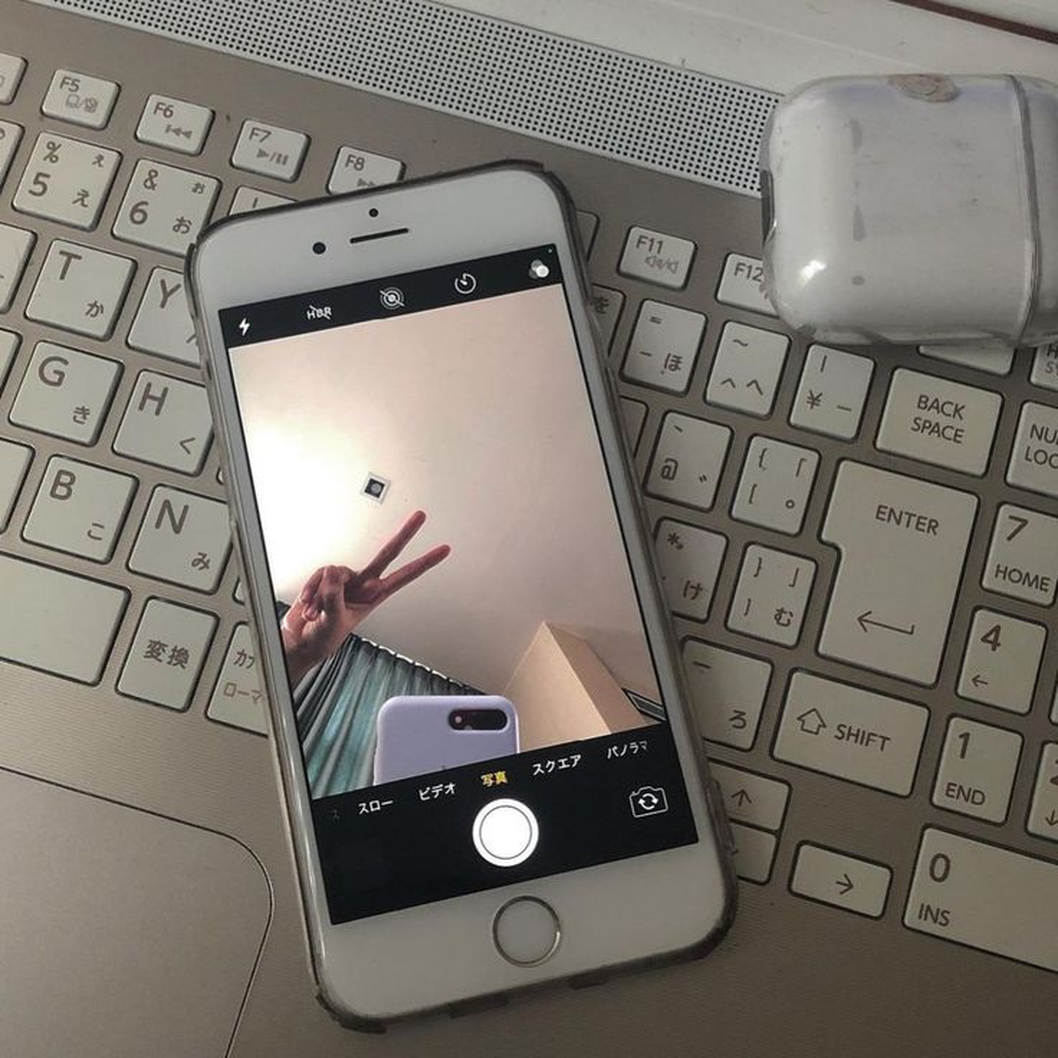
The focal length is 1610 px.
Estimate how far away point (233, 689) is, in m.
0.268
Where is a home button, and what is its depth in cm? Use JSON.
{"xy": [526, 932], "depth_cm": 26.2}
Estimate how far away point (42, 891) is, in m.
0.265
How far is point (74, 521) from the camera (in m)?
0.272
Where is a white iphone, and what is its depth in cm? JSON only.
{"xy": [454, 595], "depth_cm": 27.4}
